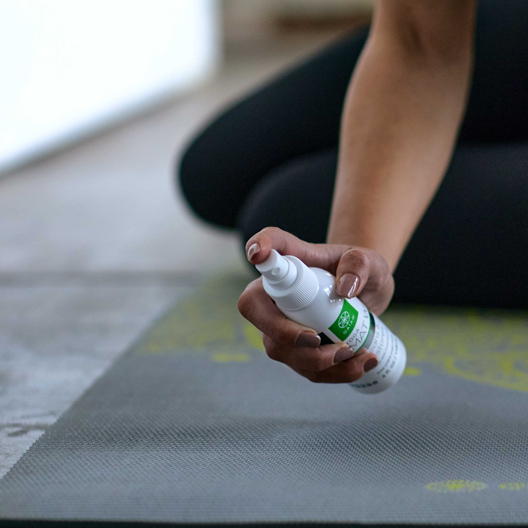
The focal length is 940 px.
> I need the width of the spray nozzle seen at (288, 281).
Approximately 3.1 centimetres.
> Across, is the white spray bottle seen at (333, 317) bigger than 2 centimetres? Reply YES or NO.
YES
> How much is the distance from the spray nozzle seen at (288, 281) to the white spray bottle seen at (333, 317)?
Estimated: 4.3 centimetres.
